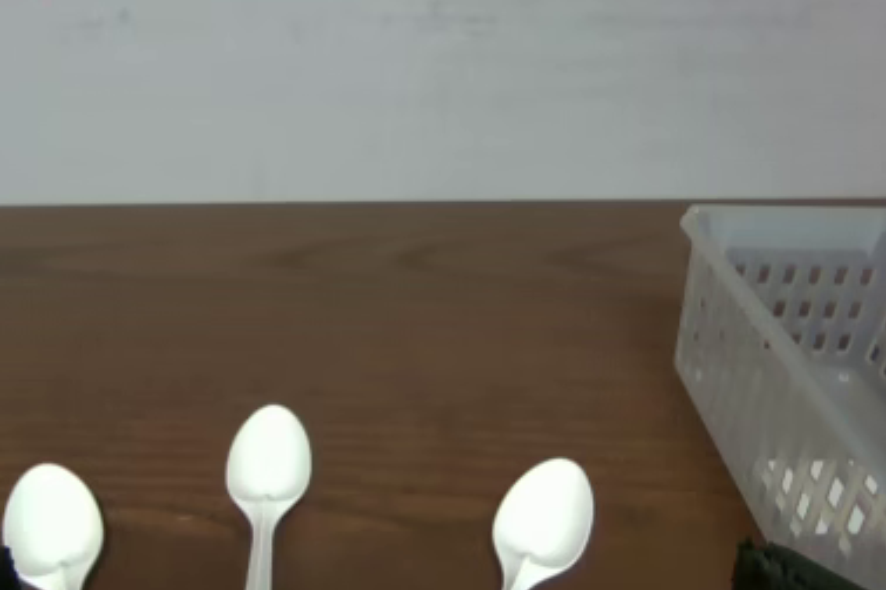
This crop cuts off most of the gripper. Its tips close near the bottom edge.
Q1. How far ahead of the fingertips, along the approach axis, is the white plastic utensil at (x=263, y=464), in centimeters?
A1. 20.5cm

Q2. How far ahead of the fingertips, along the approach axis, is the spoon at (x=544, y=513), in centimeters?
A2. 17.8cm

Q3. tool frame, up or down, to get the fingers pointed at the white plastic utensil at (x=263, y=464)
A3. down

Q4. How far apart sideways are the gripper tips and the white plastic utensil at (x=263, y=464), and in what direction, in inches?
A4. 1.8in to the left

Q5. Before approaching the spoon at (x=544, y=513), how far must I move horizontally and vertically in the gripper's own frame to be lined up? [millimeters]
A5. 74mm to the right; 140mm down

